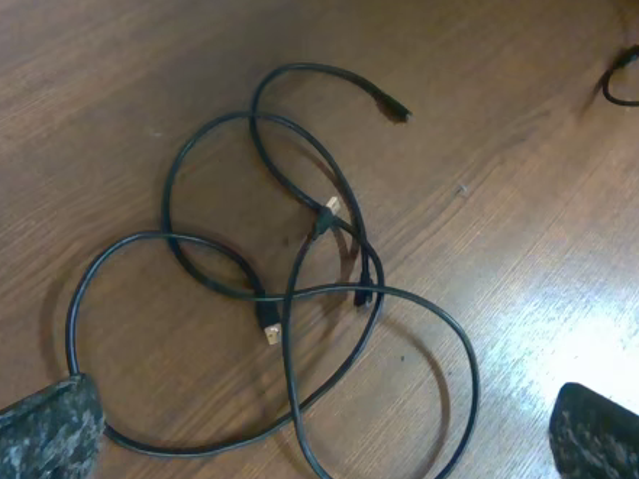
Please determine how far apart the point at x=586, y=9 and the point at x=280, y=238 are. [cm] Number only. 50.9
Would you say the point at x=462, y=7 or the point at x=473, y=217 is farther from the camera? point at x=462, y=7
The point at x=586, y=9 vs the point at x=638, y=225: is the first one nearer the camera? no
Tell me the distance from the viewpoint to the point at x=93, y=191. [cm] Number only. 36.0
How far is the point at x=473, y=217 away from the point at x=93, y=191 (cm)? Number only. 31.8
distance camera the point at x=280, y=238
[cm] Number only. 37.9
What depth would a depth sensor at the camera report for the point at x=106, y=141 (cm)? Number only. 37.7
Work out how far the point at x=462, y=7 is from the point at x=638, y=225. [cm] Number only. 30.4
